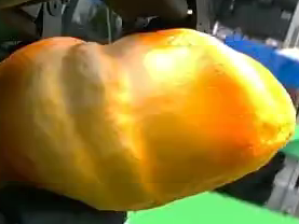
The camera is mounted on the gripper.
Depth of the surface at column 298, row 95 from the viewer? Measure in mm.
Roughly 1177mm from the viewpoint.
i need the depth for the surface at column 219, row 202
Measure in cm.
It's roughly 56.6cm from the lens.
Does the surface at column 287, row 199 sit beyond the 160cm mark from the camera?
No.
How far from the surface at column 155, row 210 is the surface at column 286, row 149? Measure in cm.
65.0cm or so.
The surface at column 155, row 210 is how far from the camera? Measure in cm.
46.5cm, roughly.
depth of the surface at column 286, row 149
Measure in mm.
1030mm or so.
